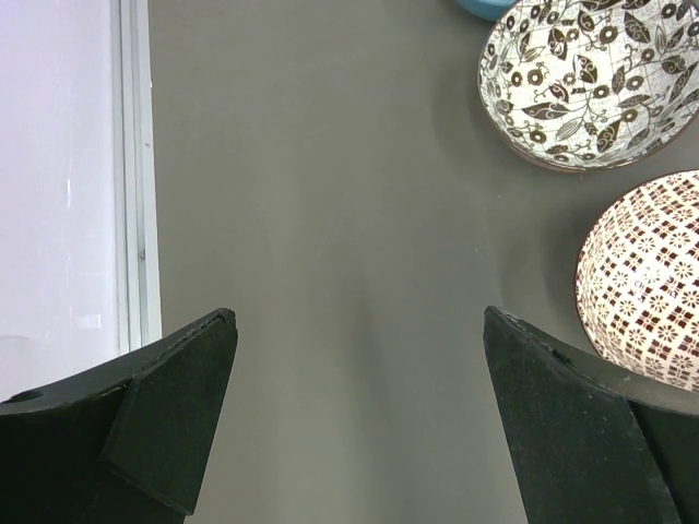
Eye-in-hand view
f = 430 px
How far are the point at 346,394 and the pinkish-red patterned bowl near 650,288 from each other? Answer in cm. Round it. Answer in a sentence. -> They're about 20 cm apart.
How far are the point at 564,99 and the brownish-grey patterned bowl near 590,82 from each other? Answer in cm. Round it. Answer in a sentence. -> They're about 2 cm apart.
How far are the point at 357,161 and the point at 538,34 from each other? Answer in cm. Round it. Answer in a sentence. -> They're about 14 cm apart.
